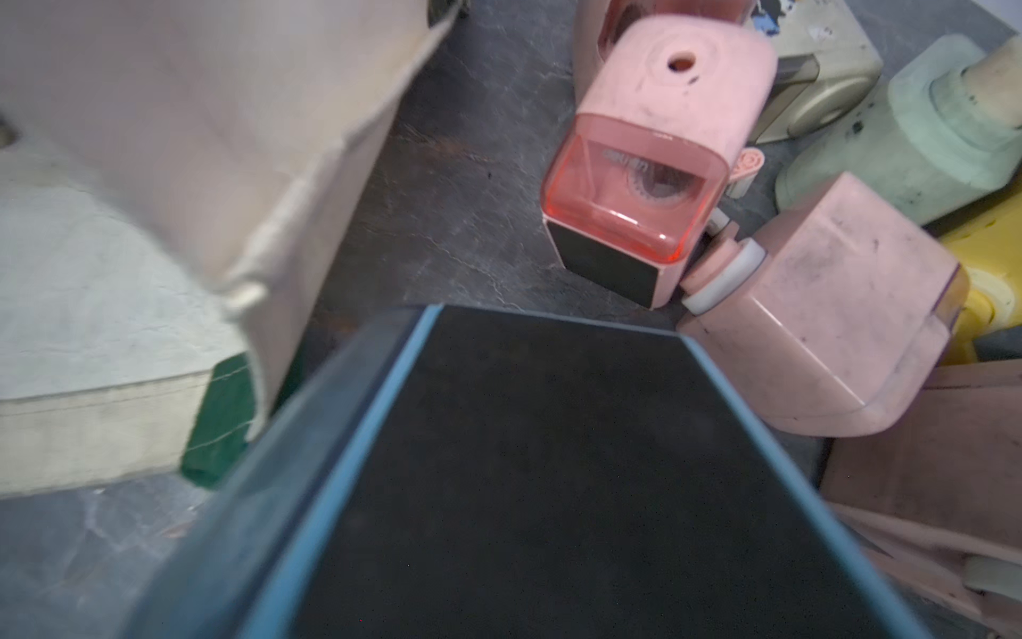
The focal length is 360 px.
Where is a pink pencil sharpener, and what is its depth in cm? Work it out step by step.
Pixel: (668, 109)
Opposite edges: (577, 109), (727, 183)
Size in pixels = sqrt((727 - 577)^2 + (183 - 109)^2) = 167 px
Physical size: about 5.4 cm
Distance = focal length * physical size / size in pixels = 360 * 5.4 / 167 = 11.6 cm
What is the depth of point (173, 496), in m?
0.13
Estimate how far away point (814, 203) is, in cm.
13.5
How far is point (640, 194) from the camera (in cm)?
11.9
